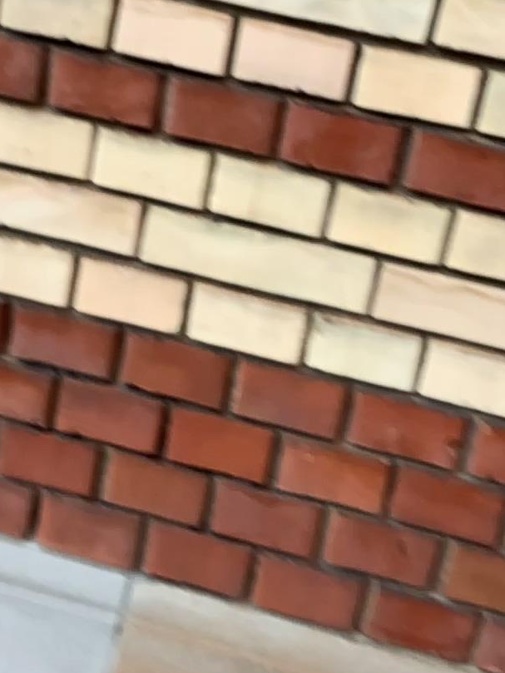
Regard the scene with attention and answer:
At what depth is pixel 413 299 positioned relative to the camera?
4.47 ft

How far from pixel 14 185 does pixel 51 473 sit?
33cm

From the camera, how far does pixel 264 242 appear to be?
1.36 m

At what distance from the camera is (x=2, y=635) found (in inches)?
59.6

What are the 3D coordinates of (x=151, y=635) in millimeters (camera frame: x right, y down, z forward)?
(-112, 327, 1522)

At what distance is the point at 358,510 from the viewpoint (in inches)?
57.2

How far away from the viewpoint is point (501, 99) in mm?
1276

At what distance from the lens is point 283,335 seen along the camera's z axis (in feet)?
4.59

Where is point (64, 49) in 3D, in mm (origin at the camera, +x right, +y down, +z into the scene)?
(-190, -290, 1326)

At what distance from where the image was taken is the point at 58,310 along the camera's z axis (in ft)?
4.69

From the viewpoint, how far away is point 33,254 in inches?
55.6

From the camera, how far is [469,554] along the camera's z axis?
4.76ft

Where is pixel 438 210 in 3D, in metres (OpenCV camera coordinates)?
(0.18, -0.12, 1.32)
